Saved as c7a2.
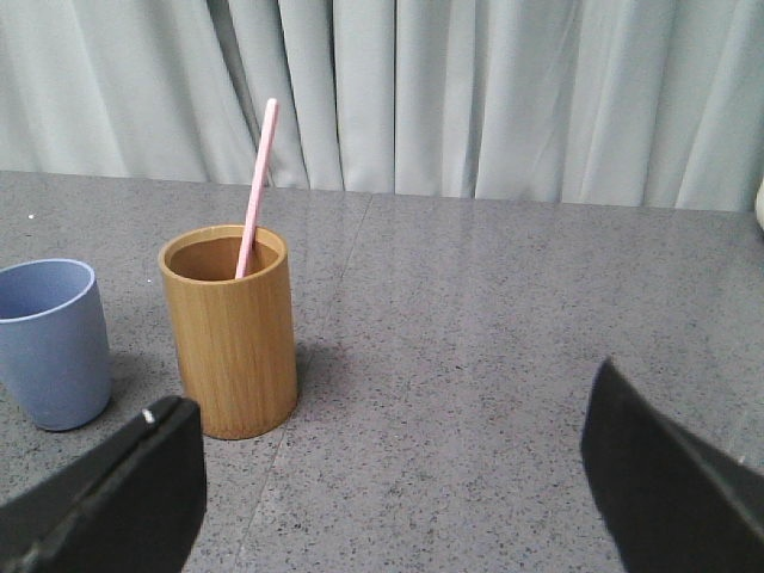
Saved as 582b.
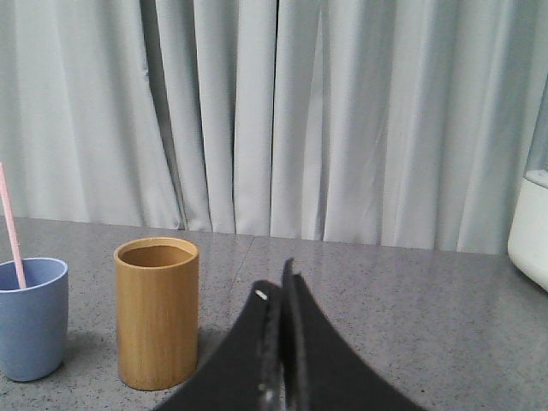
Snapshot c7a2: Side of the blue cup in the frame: left.
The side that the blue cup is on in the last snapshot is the left.
